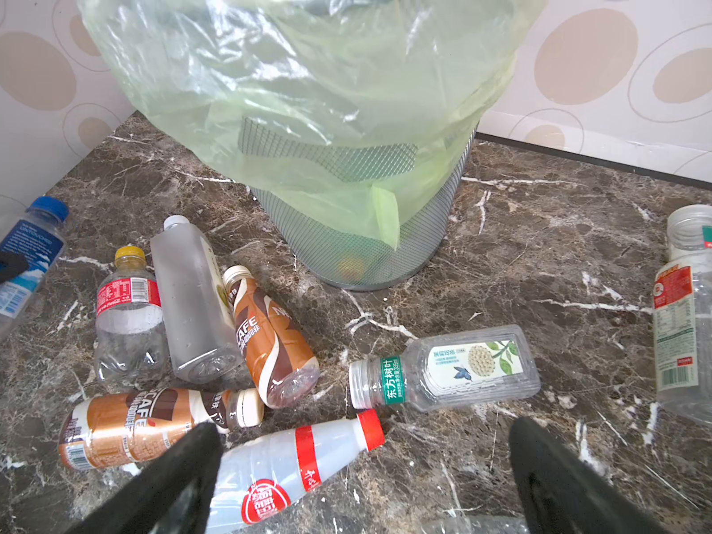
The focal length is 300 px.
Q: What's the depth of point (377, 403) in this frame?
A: I'd say 10.5 inches.
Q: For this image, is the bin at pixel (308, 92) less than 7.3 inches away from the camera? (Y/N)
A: Y.
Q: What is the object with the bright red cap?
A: It is a plastic drink bottle with red markings on it.
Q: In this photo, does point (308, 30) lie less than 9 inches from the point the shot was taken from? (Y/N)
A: Y.
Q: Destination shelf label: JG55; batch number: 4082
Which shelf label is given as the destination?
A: JG55
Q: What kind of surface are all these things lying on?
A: A dark brown marble-patterned surface
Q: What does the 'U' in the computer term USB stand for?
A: Universal
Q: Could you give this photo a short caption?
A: Empty plastic bottles lie scattered around a lined mesh bin.
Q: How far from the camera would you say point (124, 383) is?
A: I'd say 13.8 inches.
